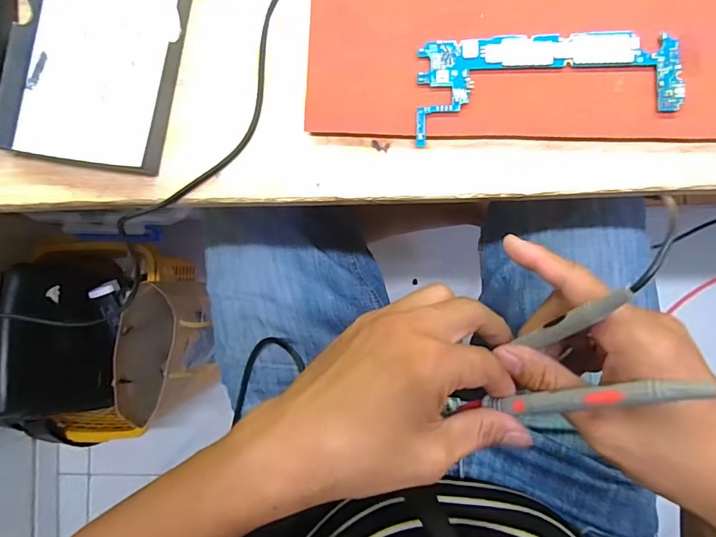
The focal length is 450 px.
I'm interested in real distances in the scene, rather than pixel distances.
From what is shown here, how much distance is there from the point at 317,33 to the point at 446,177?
117 millimetres

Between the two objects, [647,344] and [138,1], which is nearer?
[647,344]

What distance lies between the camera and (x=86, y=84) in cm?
28.9

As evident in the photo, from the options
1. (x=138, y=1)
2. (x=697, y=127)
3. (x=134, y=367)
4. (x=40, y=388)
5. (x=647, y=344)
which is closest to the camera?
(x=647, y=344)

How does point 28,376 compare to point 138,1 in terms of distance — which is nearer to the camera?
point 138,1

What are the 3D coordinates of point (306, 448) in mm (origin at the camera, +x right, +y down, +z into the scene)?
(-21, 77, 202)

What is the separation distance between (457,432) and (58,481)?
1184mm

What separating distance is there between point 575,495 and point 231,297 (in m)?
0.355

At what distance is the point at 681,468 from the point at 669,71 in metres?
0.201

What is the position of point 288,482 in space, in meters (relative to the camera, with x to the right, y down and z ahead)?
(-0.029, 0.091, 0.202)

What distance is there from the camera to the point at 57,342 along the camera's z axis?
0.860 meters

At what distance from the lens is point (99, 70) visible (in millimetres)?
286

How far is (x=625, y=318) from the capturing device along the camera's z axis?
0.200 m

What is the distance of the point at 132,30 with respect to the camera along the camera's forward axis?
29.1 cm

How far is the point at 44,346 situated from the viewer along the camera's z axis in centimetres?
83.4

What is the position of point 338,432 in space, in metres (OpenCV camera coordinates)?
(-0.007, 0.070, 0.199)

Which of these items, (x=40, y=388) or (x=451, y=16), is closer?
(x=451, y=16)

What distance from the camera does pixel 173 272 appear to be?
925 millimetres

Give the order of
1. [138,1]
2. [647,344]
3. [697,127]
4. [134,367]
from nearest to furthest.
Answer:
[647,344] → [697,127] → [138,1] → [134,367]

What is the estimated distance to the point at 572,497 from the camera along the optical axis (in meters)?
0.368

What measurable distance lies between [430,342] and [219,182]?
0.541ft

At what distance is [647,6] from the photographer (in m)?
0.230

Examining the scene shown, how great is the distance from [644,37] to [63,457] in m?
1.294
